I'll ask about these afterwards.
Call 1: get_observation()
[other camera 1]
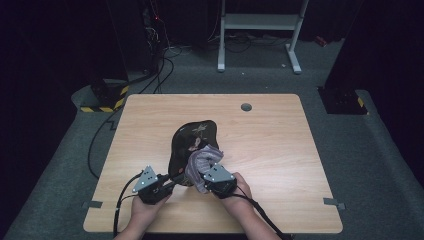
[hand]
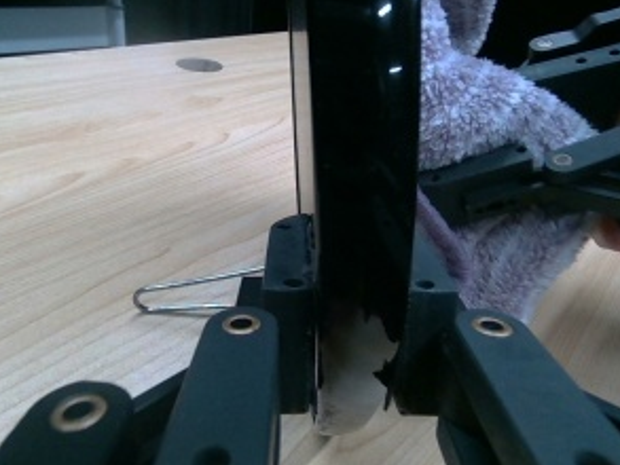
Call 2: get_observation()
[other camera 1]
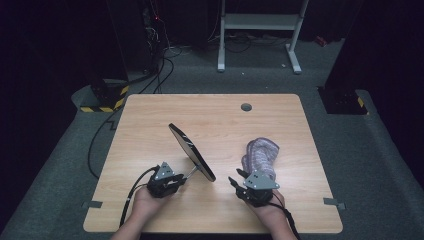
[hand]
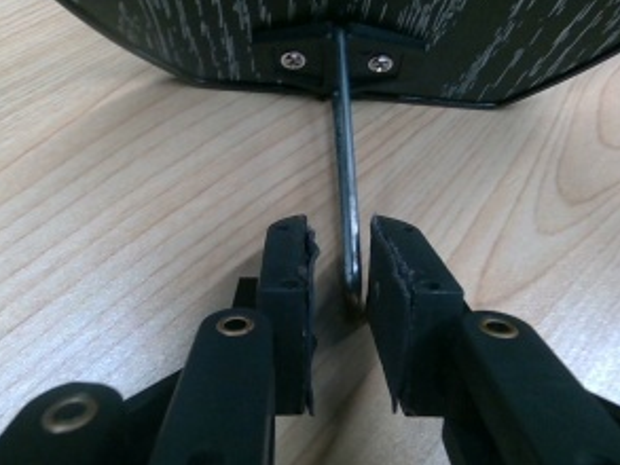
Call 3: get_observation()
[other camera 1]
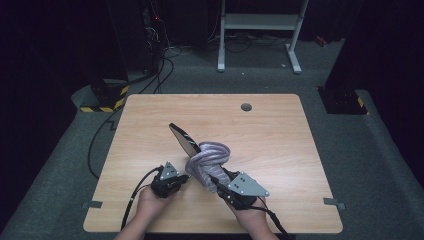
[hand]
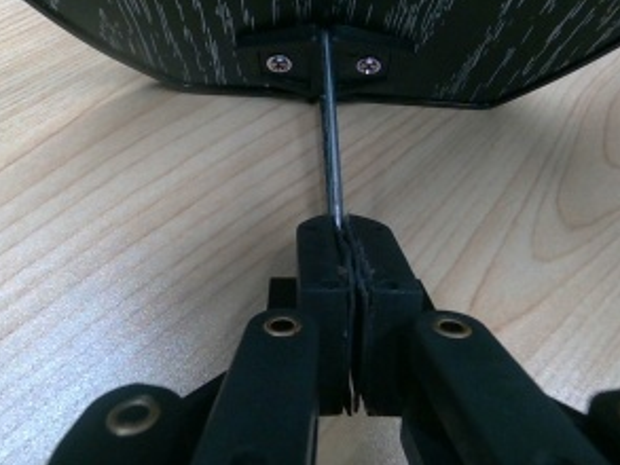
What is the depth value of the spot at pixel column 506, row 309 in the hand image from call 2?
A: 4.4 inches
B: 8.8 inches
A
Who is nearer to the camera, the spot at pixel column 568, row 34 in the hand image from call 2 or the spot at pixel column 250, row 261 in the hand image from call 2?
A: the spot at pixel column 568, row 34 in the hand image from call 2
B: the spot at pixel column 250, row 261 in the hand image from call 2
A
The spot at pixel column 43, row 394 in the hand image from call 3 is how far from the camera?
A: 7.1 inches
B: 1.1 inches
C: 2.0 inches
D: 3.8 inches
D
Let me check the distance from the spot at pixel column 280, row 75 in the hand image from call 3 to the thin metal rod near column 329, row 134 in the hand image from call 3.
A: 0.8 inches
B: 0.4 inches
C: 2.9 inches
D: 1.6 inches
A
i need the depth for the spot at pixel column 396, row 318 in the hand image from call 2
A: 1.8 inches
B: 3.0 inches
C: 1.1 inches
B
